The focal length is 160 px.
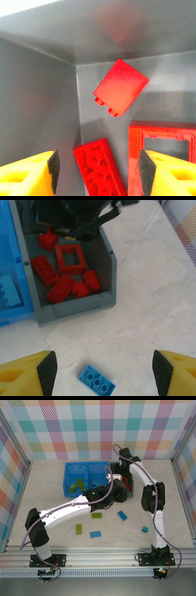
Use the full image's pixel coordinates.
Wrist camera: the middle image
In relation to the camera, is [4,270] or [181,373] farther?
[4,270]

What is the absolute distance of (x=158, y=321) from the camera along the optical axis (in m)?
0.387

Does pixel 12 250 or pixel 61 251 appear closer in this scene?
pixel 12 250

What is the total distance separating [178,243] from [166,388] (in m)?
0.564

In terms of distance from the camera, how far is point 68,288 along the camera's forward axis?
0.338 m

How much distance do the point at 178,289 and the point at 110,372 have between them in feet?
0.964

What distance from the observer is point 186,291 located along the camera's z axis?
0.451 m

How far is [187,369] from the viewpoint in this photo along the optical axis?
0.214 feet

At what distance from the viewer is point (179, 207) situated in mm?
589

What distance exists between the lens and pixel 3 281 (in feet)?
0.985

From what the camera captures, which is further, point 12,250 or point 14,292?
point 14,292

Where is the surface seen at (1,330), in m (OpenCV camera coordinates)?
(-0.178, 0.059, 0.299)

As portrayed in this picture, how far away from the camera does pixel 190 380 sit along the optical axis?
0.057 meters

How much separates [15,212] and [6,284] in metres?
0.125

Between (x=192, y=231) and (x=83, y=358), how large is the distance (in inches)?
22.58

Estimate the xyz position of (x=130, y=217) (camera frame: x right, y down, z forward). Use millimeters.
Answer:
(109, -266, 523)

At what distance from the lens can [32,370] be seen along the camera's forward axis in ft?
0.219

